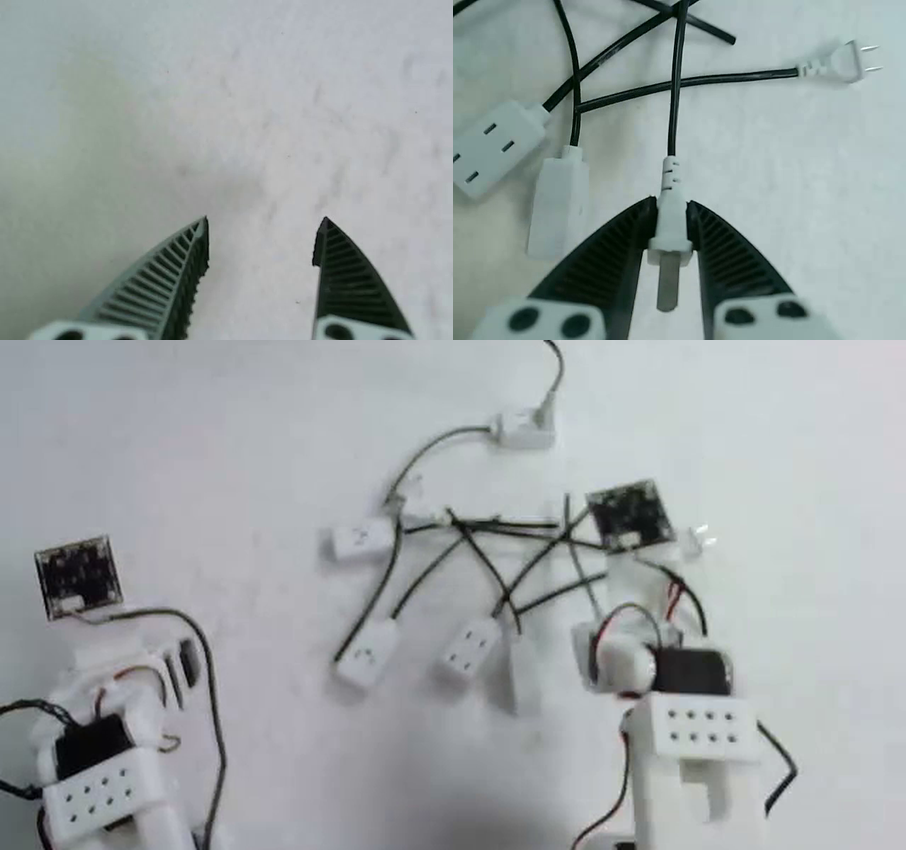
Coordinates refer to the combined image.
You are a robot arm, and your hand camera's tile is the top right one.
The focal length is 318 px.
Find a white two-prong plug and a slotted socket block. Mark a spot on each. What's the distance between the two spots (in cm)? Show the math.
White two-prong plug: pixel (669, 238), depth ~ 11.7 cm
Slotted socket block: pixel (491, 146), depth ~ 15.1 cm
Difference across the image ~ 9.3 cm
Depth difference = 15.1 - 11.7 = 3.4 cm
Total distance = sqrt(difference across the image**2 + depth difference**2) = sqrt(9.3**2 + 3.4**2) = 9.9 cm
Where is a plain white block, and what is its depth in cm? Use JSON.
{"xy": [557, 205], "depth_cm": 14.8}
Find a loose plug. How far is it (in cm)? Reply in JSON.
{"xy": [838, 66], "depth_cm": 19.7}
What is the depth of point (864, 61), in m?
0.20
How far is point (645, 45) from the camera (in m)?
0.18
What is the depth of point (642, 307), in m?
0.18
